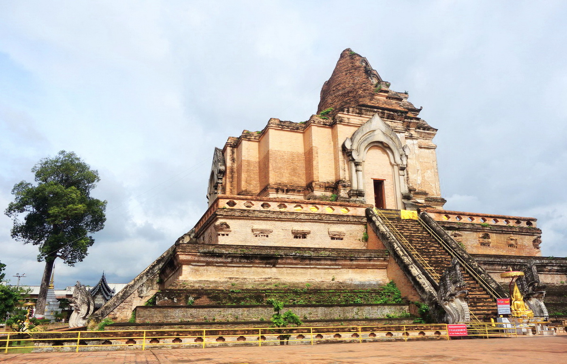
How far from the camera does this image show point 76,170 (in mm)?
31266

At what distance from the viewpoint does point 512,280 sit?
14.8 metres

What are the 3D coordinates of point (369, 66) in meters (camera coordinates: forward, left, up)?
(29.77, -5.68, 7.60)

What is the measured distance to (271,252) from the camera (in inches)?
597

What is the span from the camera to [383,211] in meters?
20.5

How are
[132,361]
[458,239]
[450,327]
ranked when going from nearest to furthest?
[132,361], [450,327], [458,239]

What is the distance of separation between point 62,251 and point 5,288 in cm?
378

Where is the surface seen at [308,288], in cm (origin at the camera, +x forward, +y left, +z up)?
(1502, -81, -354)

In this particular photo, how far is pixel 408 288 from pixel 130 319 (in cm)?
877

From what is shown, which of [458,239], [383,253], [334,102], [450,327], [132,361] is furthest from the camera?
[334,102]

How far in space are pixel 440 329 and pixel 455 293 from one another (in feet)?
3.63

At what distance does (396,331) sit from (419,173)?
46.9ft

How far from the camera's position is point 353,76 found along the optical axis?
2819 cm

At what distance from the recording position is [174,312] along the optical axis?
12.2 meters

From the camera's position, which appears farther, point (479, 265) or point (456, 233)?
point (456, 233)

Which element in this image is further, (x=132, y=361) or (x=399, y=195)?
(x=399, y=195)

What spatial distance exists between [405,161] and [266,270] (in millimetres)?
11939

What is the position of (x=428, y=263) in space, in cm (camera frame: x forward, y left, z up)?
(1645, -528, -295)

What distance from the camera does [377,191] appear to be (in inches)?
931

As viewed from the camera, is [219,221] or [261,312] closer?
[261,312]

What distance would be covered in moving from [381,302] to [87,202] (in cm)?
2323

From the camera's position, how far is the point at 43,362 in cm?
828

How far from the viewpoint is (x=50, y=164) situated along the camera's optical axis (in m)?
30.8
